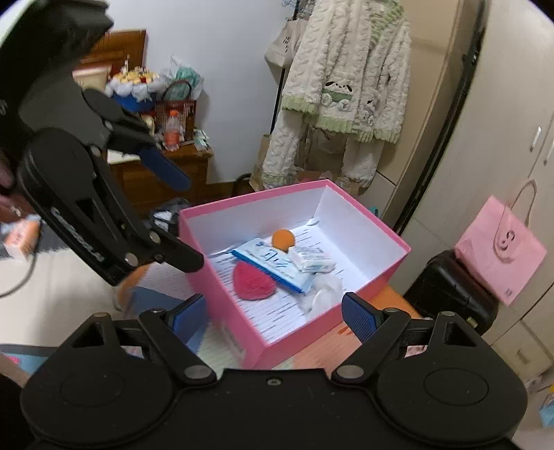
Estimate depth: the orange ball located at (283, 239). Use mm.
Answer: The orange ball located at (283, 239) is at a depth of 432 mm.
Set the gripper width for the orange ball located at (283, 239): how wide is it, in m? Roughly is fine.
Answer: The width of the orange ball located at (283, 239) is 0.04 m.
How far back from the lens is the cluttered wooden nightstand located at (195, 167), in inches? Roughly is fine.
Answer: In this image, the depth of the cluttered wooden nightstand located at (195, 167) is roughly 42 in.
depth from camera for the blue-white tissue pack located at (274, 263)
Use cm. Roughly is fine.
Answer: The blue-white tissue pack located at (274, 263) is at a depth of 39 cm.
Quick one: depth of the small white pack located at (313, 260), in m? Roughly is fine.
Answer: Along the camera's viewing axis, the small white pack located at (313, 260) is 0.40 m out.
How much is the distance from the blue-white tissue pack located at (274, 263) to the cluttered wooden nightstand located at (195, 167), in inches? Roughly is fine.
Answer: The distance of the blue-white tissue pack located at (274, 263) from the cluttered wooden nightstand located at (195, 167) is about 33 in.
